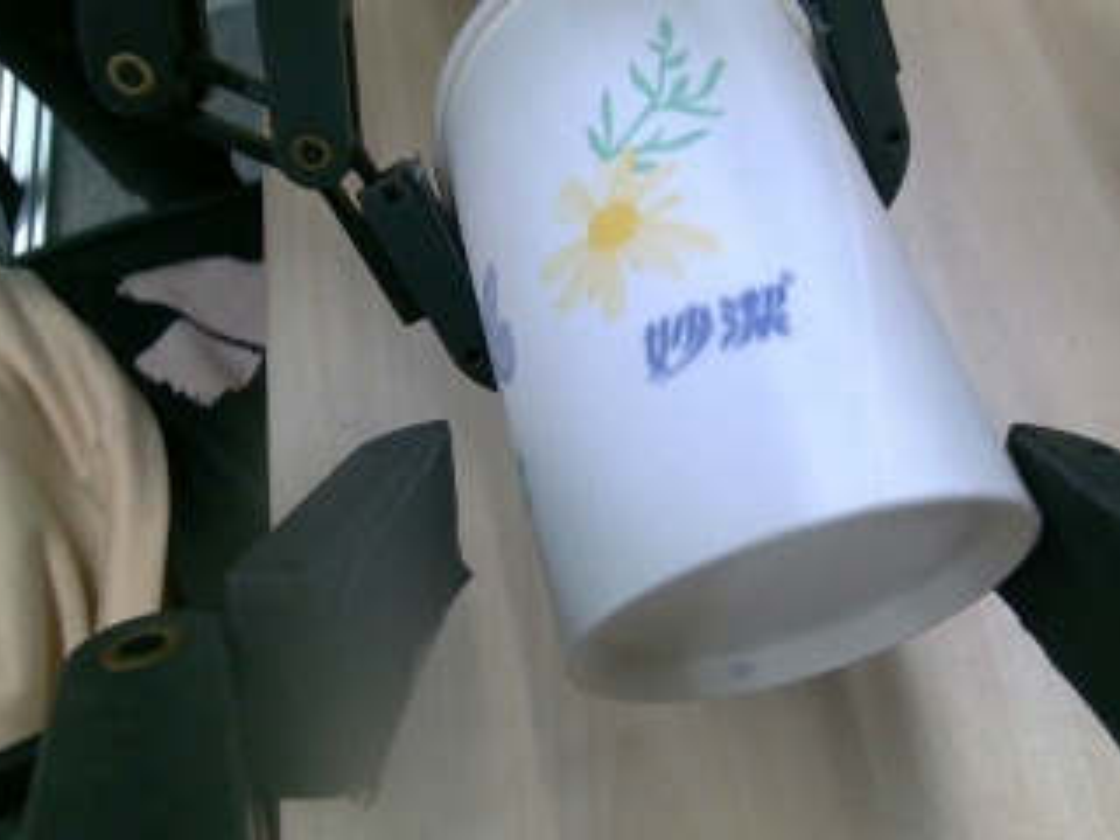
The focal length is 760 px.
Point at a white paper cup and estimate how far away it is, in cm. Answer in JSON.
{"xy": [778, 502], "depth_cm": 6.8}
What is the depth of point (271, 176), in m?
0.189
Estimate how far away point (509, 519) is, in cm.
15.7
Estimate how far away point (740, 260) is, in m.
0.076
